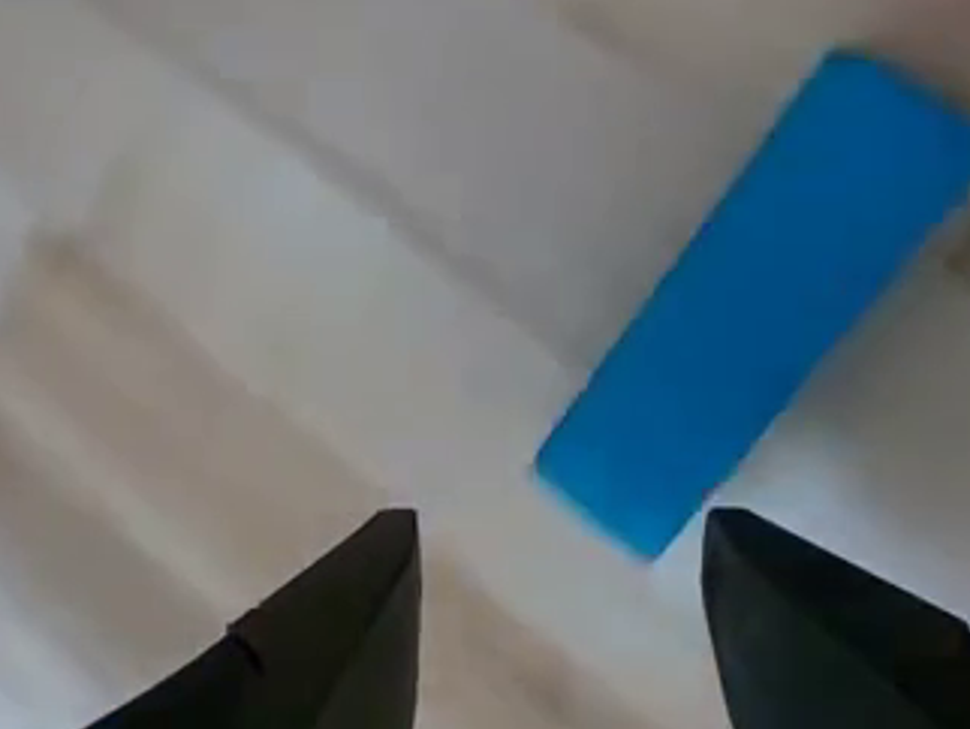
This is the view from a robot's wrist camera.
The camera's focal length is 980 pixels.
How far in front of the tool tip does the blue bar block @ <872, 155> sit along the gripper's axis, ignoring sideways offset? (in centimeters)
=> 3.3 cm
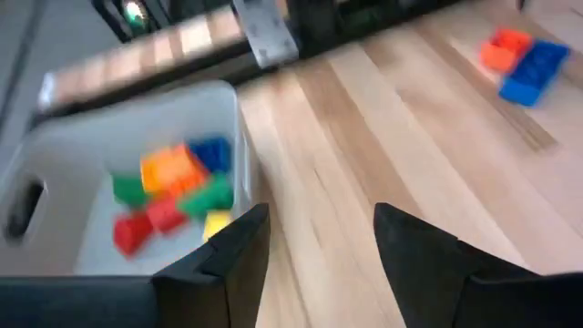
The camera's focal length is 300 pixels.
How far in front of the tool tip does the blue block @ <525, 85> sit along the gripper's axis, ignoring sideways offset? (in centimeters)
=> 17.2 cm
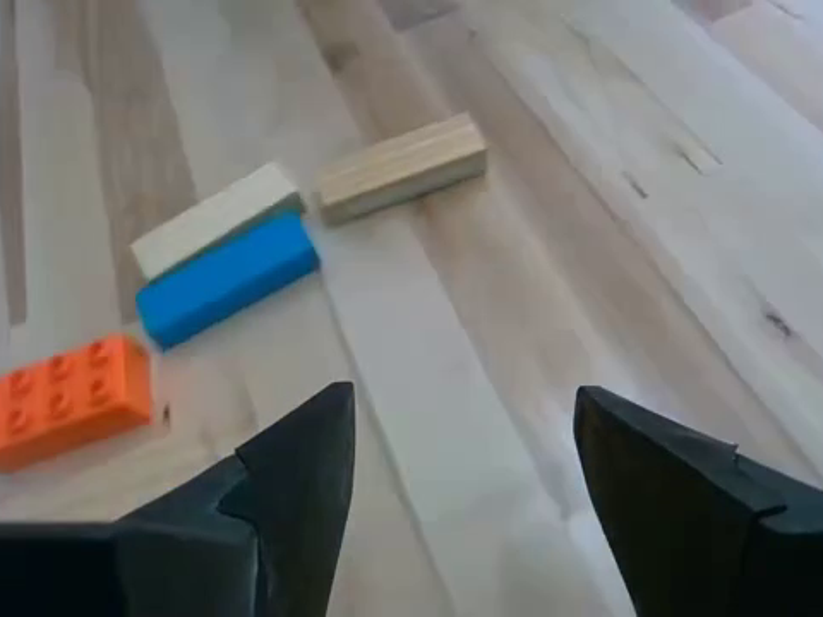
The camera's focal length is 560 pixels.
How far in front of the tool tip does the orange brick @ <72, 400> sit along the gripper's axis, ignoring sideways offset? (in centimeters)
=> 8.4 cm
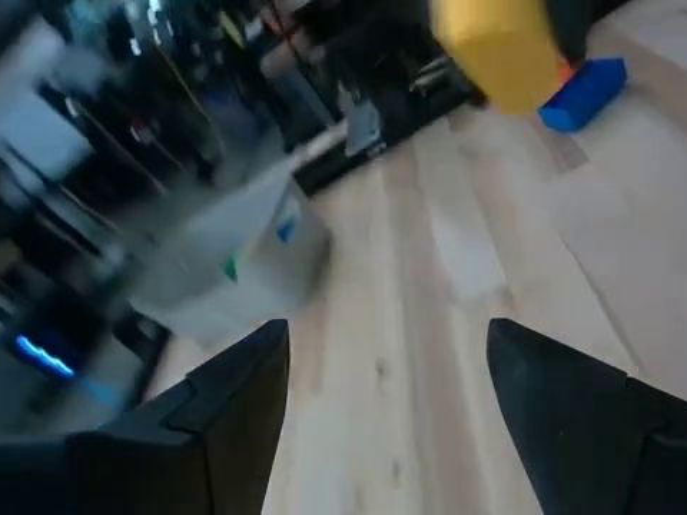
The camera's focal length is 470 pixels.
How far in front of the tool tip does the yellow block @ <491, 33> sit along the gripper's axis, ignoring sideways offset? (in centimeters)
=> 3.1 cm
